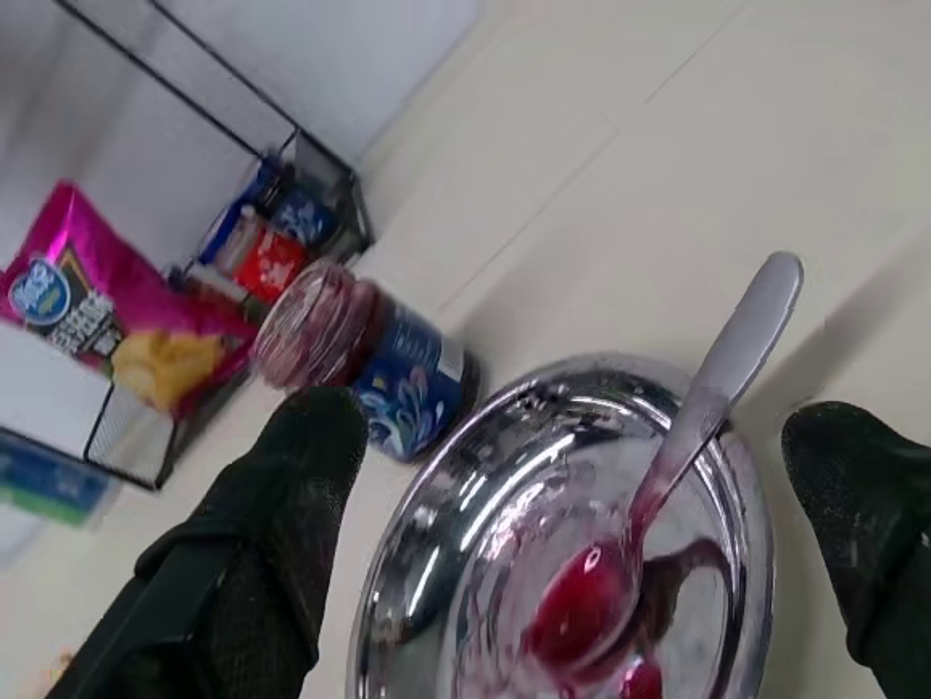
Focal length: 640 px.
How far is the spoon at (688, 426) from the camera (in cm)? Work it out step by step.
Actual size ~ 12.6 cm
Endpoints: (549, 671), (788, 253)
Apparent size = sqrt((788 - 549)**2 + (671 - 253)**2) = 482 px
Distance from the camera = focal length * actual size / apparent size = 640 * 12.6 / 482 = 16.7 cm
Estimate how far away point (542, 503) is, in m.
0.208
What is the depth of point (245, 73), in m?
0.593
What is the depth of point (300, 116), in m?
0.626
